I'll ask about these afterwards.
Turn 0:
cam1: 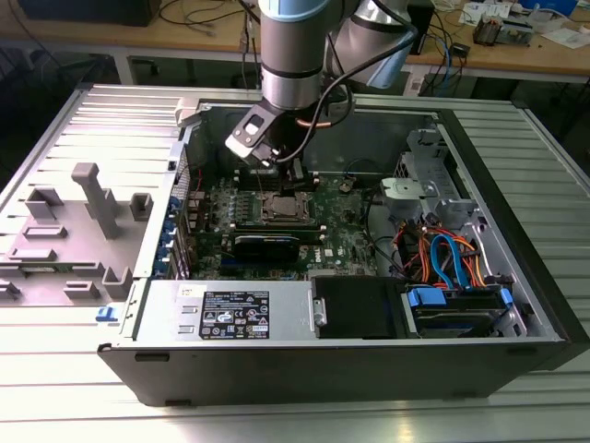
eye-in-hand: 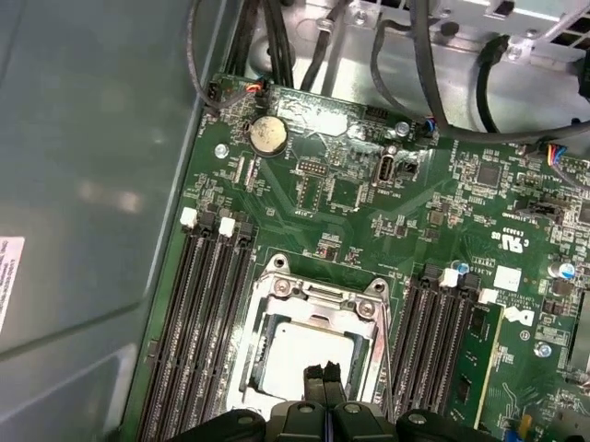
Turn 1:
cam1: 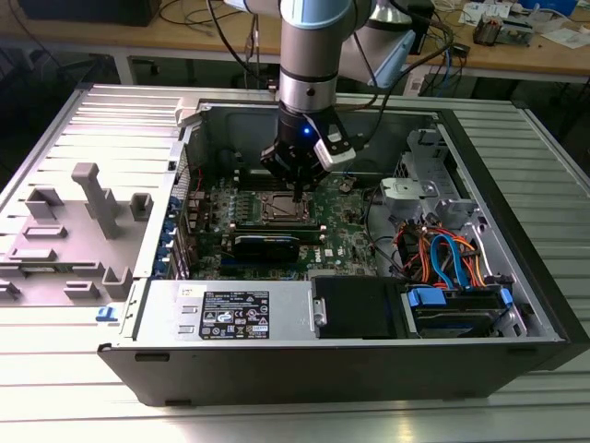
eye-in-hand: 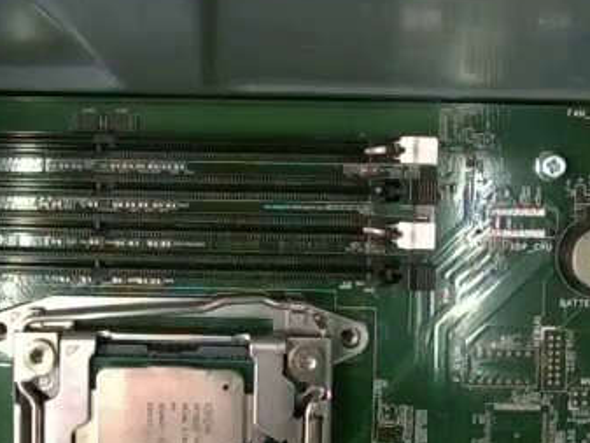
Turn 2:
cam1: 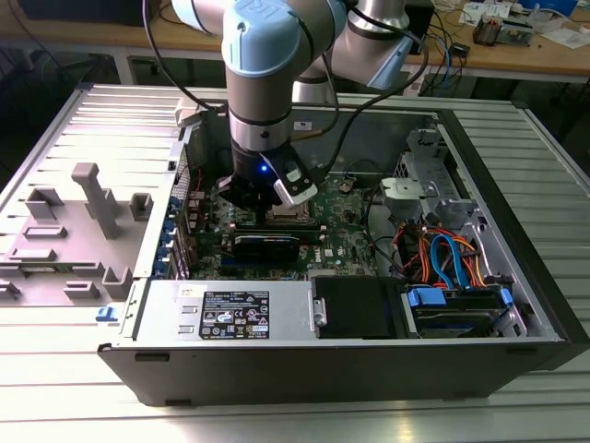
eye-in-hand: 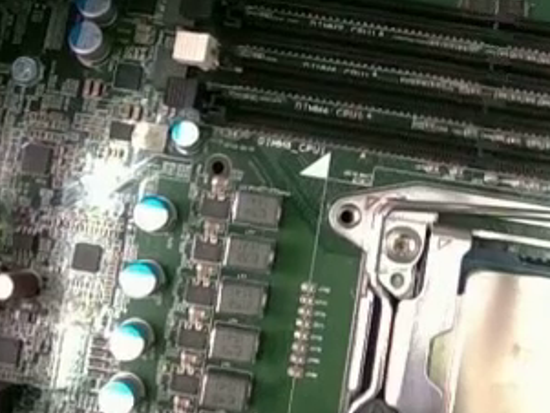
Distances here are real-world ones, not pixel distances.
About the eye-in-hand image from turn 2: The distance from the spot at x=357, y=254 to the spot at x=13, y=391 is 85 millimetres.
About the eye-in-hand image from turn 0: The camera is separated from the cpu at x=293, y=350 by 189 millimetres.
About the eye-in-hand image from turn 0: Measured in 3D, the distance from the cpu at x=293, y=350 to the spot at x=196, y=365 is 54 millimetres.
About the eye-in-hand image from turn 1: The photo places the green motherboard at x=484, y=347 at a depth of 195 millimetres.
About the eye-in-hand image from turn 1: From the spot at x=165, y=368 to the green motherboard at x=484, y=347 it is 85 millimetres.
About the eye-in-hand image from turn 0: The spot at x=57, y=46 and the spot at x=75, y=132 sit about 25 millimetres from each other.
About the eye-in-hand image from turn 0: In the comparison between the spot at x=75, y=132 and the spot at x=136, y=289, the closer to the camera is the spot at x=75, y=132.
